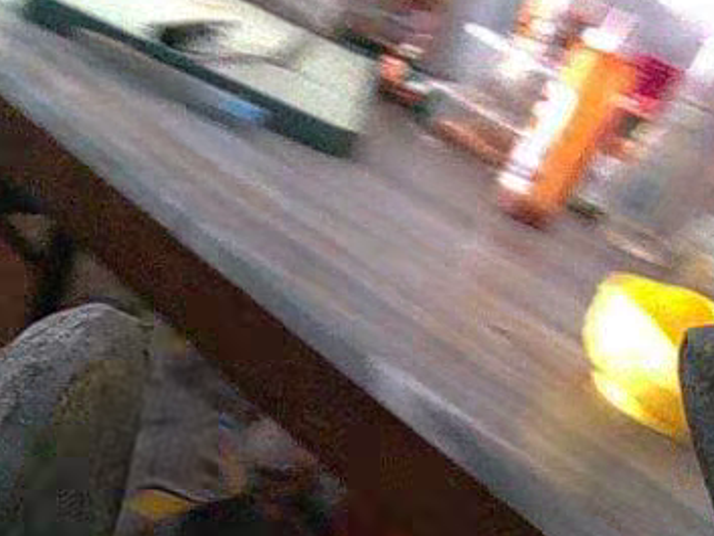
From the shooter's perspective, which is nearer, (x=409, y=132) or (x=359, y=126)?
(x=359, y=126)

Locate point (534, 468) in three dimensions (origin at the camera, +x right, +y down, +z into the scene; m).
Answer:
(0.078, 0.087, 0.351)

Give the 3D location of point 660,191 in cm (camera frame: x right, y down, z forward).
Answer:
(29.0, -7.3, 78.6)

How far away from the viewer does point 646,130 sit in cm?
78.6

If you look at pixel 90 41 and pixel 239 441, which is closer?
pixel 90 41

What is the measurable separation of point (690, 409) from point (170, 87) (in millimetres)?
540

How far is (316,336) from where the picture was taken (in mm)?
391

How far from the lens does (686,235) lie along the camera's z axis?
74.8 cm

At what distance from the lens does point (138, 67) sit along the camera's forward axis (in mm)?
587

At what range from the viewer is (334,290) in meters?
0.421

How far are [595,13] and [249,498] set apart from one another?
72.4cm

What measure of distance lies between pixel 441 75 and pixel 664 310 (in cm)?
48.6

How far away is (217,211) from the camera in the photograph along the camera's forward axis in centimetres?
44.6

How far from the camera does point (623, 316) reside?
43.7 centimetres

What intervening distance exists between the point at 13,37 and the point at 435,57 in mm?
489

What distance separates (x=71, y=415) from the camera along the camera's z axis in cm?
7.5

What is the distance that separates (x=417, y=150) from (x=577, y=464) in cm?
44.1

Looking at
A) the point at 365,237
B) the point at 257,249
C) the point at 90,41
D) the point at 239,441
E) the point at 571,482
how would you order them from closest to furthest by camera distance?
the point at 571,482
the point at 257,249
the point at 365,237
the point at 90,41
the point at 239,441

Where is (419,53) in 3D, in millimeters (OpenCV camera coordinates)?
(70, -237, 921)

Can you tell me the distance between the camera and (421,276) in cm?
48.7

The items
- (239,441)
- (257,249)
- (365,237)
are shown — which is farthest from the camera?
(239,441)

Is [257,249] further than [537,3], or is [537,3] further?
[537,3]

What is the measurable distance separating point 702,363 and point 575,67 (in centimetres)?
60.9
